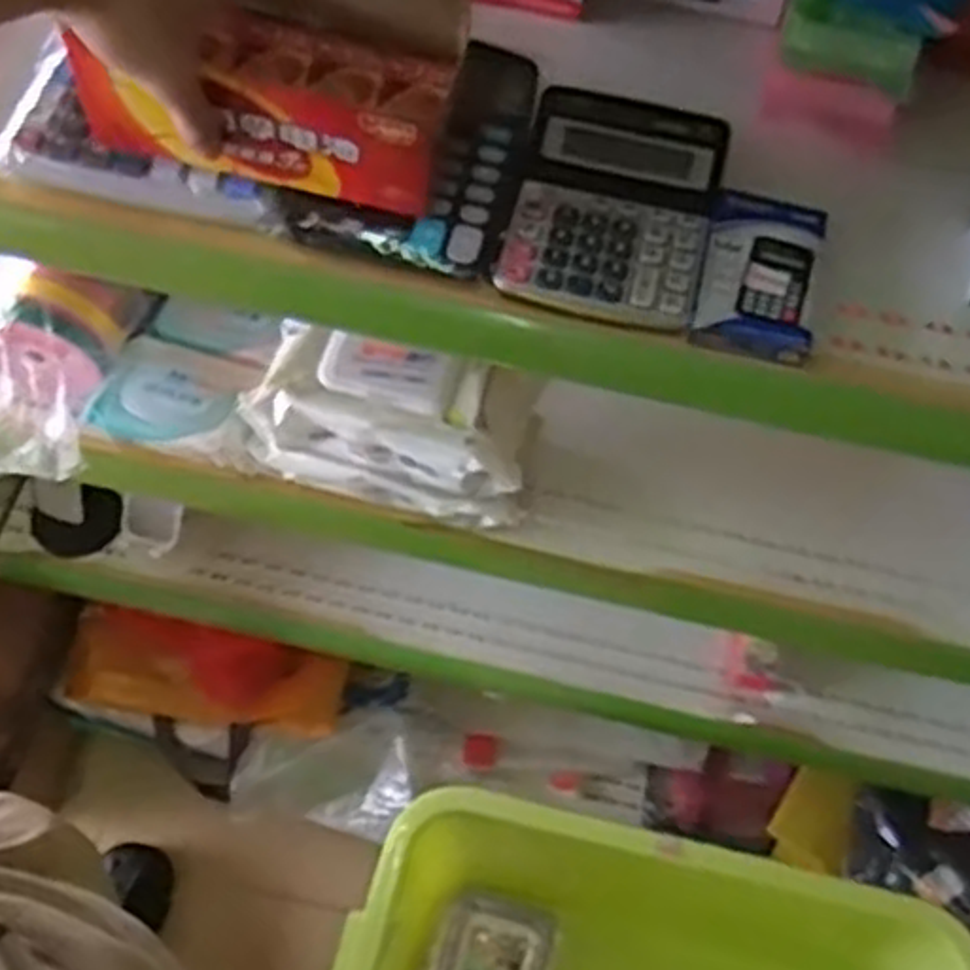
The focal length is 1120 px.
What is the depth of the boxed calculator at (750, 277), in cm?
63.4
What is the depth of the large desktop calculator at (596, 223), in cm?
64.2
